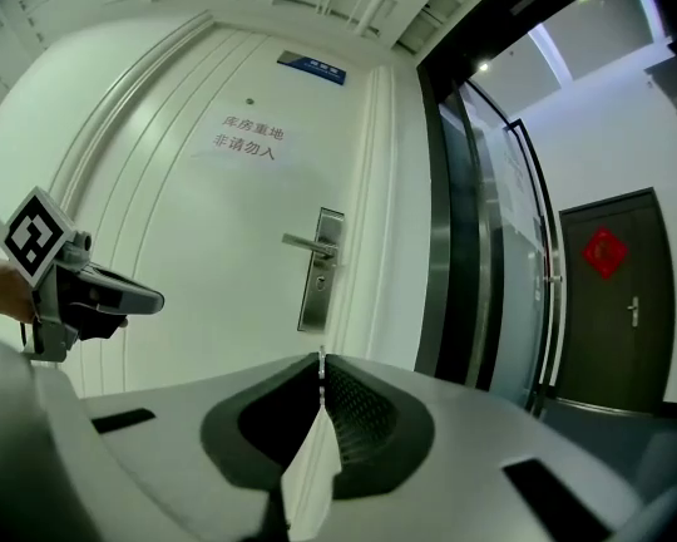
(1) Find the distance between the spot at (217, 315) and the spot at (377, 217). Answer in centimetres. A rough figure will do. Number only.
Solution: 48
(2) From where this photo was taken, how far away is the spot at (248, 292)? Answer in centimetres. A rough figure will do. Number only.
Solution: 42
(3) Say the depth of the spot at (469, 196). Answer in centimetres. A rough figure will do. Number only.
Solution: 55
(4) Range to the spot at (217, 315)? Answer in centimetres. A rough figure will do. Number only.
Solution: 38
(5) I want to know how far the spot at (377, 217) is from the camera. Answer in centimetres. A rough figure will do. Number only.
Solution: 51
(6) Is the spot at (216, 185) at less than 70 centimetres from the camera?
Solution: Yes.
